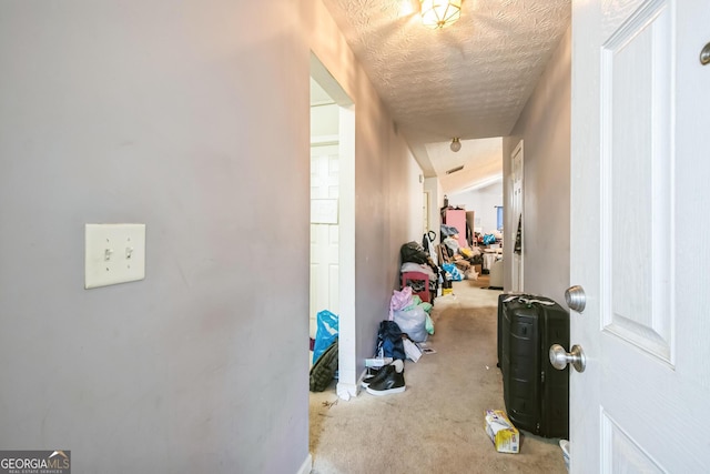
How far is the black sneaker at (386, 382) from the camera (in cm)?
227.3
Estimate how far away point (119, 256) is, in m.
0.625
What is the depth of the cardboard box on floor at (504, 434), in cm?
168.3
